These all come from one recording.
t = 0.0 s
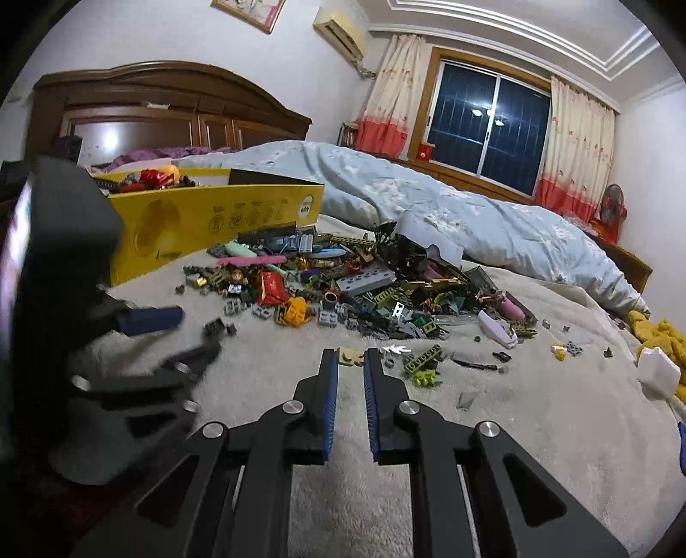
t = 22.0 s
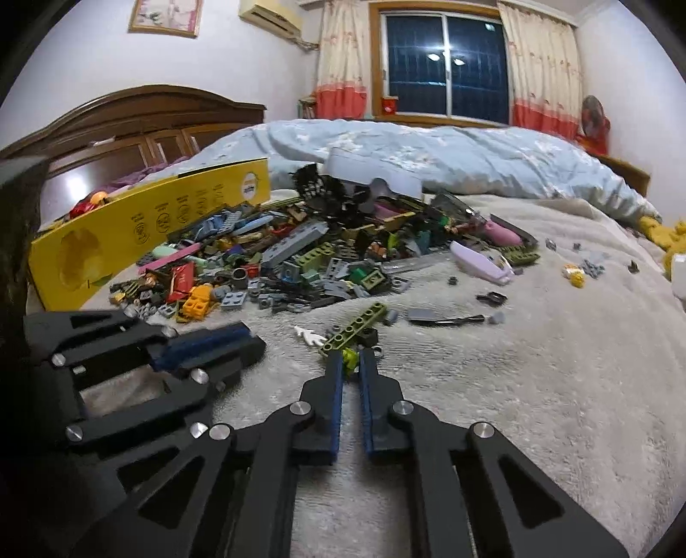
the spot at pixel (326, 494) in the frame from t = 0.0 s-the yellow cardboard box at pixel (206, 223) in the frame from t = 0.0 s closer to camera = spot at pixel (326, 494) in the frame from t = 0.0 s
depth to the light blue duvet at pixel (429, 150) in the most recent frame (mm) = 560
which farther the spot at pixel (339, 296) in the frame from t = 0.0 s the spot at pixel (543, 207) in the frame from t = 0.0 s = spot at pixel (543, 207) in the frame from t = 0.0 s
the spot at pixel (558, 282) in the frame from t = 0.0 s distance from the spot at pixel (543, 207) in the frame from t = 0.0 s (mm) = 2235
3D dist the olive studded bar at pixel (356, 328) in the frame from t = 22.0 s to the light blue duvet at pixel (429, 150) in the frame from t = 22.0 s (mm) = 582
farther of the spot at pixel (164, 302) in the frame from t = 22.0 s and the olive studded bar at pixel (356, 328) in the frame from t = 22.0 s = spot at pixel (164, 302) in the frame from t = 22.0 s
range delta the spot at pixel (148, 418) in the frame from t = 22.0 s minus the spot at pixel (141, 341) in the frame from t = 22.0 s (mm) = -31
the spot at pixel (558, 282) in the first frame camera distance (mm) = 529
